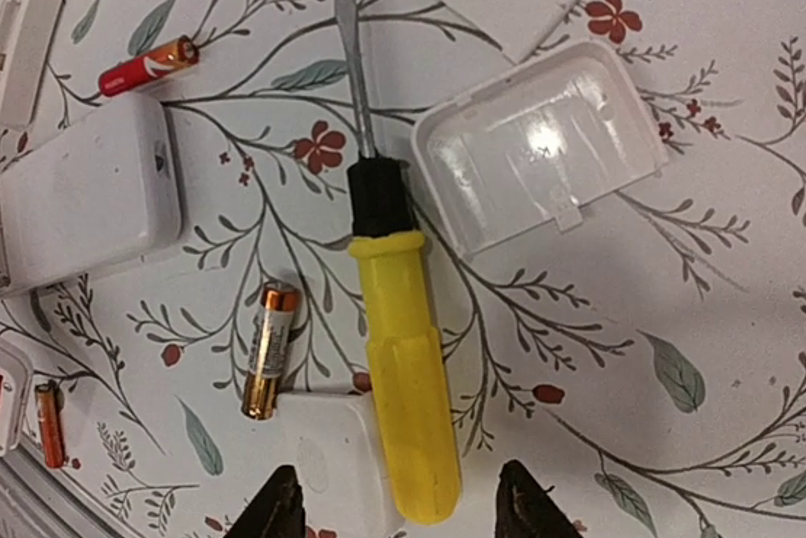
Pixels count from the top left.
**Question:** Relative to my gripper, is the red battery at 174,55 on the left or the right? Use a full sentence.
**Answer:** The red battery at 174,55 lies to the gripper's left.

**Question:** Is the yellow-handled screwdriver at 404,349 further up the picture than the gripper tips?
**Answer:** Yes.

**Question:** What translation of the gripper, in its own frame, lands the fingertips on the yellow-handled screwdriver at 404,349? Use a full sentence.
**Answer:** The end effector reaches the yellow-handled screwdriver with its fingertips after moving 2 mm to the right, 12 mm up and 31 mm forward.

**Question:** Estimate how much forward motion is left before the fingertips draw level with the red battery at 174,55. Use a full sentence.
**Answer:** Depth-wise, along the approach, the red battery at 174,55 lies in front of the fingers by 92 mm.

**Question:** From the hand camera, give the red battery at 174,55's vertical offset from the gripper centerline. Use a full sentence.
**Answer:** According to the wrist camera, the red battery at 174,55 sits relative to the claw's center line at 78 mm up.

